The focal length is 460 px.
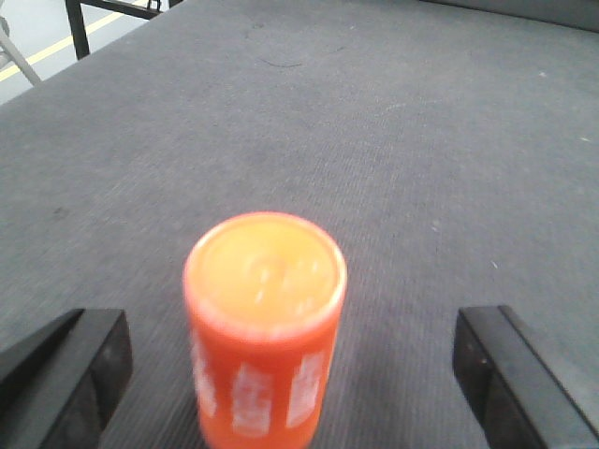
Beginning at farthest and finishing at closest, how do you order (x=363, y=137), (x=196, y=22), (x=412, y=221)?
(x=196, y=22) > (x=363, y=137) > (x=412, y=221)

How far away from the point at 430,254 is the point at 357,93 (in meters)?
0.169

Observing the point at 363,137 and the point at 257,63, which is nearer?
the point at 363,137

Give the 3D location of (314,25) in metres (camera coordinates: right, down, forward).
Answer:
(0.026, -0.176, 0.458)

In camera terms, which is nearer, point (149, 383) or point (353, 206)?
point (149, 383)

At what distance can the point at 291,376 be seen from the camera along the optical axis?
12.1cm

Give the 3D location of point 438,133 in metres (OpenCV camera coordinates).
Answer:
(0.107, -0.051, 0.331)

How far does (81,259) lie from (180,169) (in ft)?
0.259

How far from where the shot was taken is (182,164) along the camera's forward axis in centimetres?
27.5

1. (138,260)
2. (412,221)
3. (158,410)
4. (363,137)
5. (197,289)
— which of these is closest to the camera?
(197,289)

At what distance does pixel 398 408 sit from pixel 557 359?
10.0cm

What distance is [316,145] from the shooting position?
304 millimetres

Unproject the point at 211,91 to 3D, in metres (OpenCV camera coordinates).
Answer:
(-0.056, -0.084, 0.343)

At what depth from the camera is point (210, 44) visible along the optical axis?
40.3 centimetres

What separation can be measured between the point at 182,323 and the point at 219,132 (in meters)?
0.147

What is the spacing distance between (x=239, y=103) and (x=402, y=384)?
0.732 ft

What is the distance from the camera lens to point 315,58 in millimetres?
404

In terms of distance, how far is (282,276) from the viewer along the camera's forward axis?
0.128 m

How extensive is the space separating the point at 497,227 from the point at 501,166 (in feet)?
0.213

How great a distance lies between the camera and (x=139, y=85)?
1.116 feet

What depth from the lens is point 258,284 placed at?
0.411 ft

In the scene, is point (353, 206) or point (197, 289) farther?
point (353, 206)

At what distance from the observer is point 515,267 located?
23.9 cm
